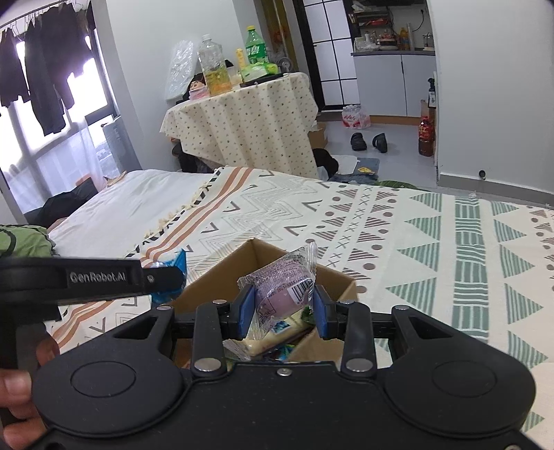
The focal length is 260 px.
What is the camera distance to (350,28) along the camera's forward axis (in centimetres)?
226.1

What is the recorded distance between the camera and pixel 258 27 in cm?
145.0

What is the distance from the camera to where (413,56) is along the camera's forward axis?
1815 mm

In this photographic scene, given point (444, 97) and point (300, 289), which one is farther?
point (444, 97)

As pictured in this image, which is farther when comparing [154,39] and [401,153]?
[401,153]

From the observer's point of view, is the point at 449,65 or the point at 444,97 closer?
the point at 449,65

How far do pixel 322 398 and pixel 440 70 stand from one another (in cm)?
153.4

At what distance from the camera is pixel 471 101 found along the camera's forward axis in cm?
99.1

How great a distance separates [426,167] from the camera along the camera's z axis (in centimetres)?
152.5

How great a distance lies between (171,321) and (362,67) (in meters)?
2.77

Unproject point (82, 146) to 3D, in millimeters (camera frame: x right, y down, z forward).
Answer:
(-2109, -852, 1990)

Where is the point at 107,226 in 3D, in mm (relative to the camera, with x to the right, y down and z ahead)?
(-597, -5, 725)

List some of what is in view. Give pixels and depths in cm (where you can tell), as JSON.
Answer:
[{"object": "purple snack", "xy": [282, 291], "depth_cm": 13.0}, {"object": "bedspread", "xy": [433, 242], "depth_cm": 38.6}, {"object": "blue packet", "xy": [176, 262]}, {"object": "bottle", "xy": [426, 137], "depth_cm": 155.6}, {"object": "open cardboard box", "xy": [222, 268], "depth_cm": 30.0}, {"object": "dotted cloth", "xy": [242, 118], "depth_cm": 78.3}]

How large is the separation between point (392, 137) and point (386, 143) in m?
0.32

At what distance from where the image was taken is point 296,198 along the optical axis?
59.9 cm

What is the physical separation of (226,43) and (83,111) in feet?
6.07

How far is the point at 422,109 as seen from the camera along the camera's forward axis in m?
1.86

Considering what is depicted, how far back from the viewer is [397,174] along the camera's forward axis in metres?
1.53
